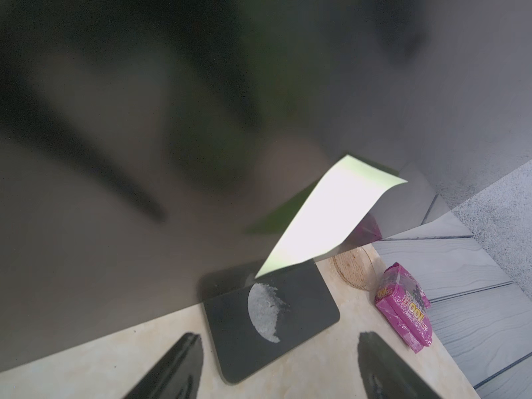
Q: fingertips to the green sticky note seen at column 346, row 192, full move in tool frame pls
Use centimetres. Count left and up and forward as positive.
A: -3.8, +4.4, +4.0
